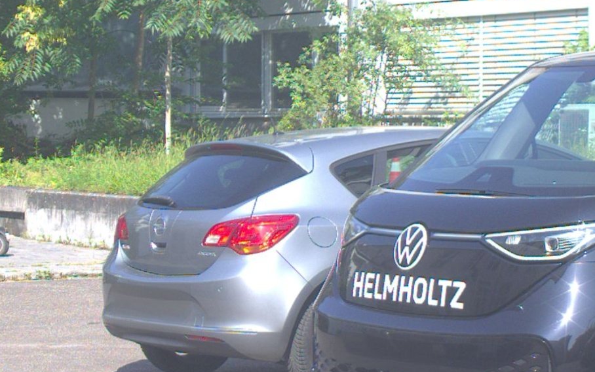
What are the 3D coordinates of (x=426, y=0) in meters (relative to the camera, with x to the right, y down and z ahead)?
(1.63, -2.34, 28.66)

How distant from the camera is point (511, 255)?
31.3 feet

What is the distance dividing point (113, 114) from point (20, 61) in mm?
3291

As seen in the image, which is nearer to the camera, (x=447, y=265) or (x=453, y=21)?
(x=447, y=265)

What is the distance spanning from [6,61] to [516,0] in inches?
251

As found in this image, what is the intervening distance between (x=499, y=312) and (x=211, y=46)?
70.0 feet

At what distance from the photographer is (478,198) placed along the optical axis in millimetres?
10058

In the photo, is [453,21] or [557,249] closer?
[557,249]

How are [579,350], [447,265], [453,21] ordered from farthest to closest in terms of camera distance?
[453,21] > [447,265] > [579,350]

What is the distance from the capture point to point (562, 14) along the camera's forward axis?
86.5ft

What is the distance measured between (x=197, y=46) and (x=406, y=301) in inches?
825

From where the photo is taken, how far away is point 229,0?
25.1 metres

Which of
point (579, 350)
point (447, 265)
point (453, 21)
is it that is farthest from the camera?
point (453, 21)

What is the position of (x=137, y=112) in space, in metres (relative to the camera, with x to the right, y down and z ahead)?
(-2.38, -1.09, 33.38)

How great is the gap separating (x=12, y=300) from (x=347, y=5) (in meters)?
8.45

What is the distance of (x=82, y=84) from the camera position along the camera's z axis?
29286 millimetres

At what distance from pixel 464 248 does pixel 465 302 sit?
24 cm

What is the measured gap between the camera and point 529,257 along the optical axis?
9432mm

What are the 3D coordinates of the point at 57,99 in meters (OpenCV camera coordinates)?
(-3.53, -1.26, 32.85)

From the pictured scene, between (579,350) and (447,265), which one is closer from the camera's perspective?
(579,350)

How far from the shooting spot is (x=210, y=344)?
12.0 m

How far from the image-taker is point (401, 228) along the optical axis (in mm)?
10065

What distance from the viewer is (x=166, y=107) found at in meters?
28.8
